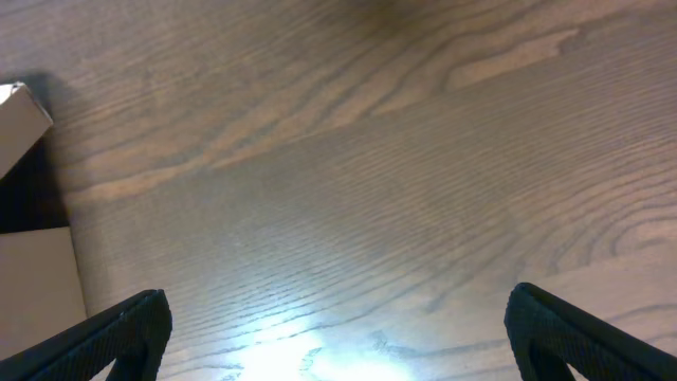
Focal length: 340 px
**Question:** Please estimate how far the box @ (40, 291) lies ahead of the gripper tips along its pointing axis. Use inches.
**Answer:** 5.6 in.

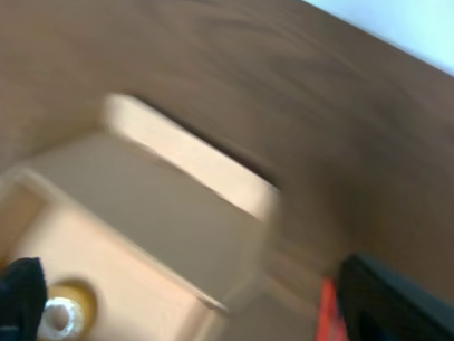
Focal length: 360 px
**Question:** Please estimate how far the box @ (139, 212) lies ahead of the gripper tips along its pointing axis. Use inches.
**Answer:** 7.1 in.

